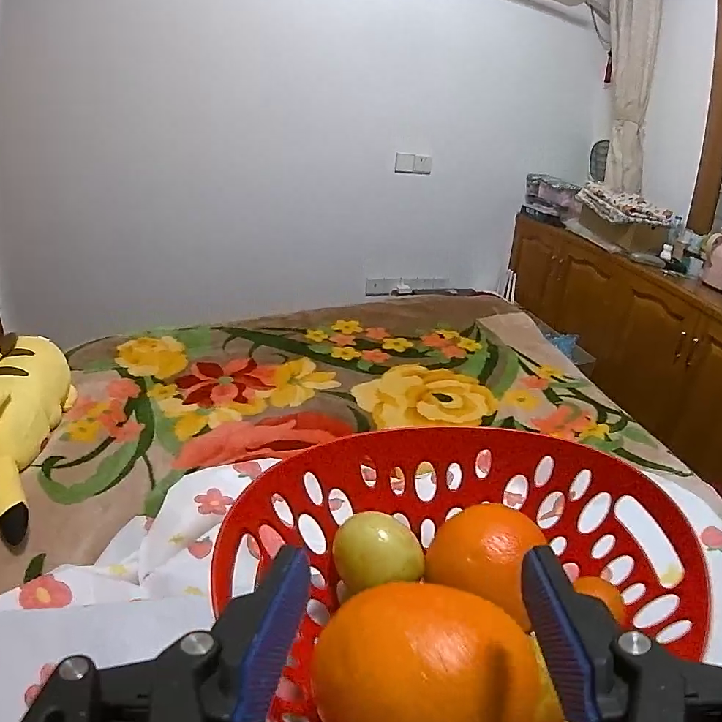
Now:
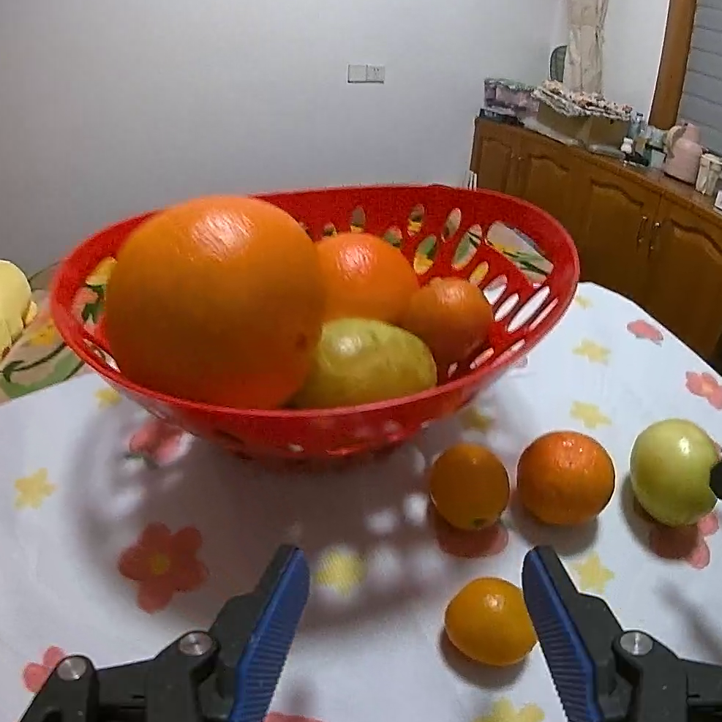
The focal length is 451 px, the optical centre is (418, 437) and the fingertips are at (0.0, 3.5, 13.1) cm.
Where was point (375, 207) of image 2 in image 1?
[500, 452]
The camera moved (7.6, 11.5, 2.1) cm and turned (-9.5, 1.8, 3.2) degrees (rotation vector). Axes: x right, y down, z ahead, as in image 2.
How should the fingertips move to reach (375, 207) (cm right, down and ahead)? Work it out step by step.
Match in image 1: (500, 452)
Lens distortion: too large to triangulate
Estimated depth ≈ 28.0 cm
Right of the camera ≈ -2.9 cm
Down from the camera ≈ -15.8 cm
From the fingertips = (right, down, depth) - fingertips = (-2.9, -15.8, 28.0) - (0.0, 3.5, 13.1) = (-2.9, -19.3, 14.9) cm
Between the fingers? no
